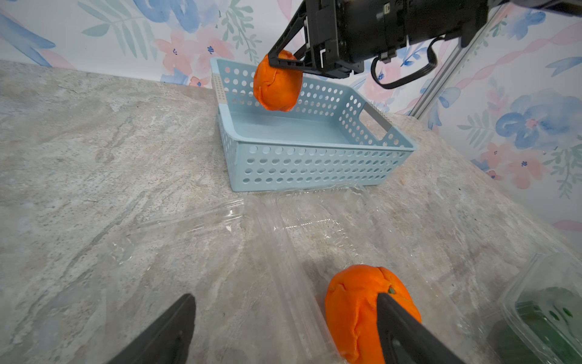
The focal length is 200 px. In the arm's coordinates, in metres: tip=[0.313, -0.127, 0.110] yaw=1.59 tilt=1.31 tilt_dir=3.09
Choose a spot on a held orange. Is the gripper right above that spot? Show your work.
Held orange: pixel (276, 85)
Going straight down, the gripper lands at: (252, 352)
Error right in the image ≈ -0.016 m, after correcting for the viewing angle (in raw pixels, the point is right of the landing spot)
Error up in the image ≈ 0.239 m
Image right, in the arm's axes = (cos(yaw), sin(yaw)) = (cos(1.59), sin(1.59)) = (-0.019, 1.000)
Image up, in the arm's axes = (-sin(yaw), cos(yaw)) = (-1.000, -0.019)
Move = error right × image right + error up × image up = -0.016 × (-0.019, 1.000) + 0.239 × (-1.000, -0.019) = (-0.239, -0.021) m
Goal = tip + move = (0.313, -0.127) + (-0.239, -0.021) = (0.074, -0.148) m
Length of the move = √((-0.239)² + (-0.021)²) = 0.240 m
Lined up (within 0.02 m)? 0.240 ≥ 0.02, so no
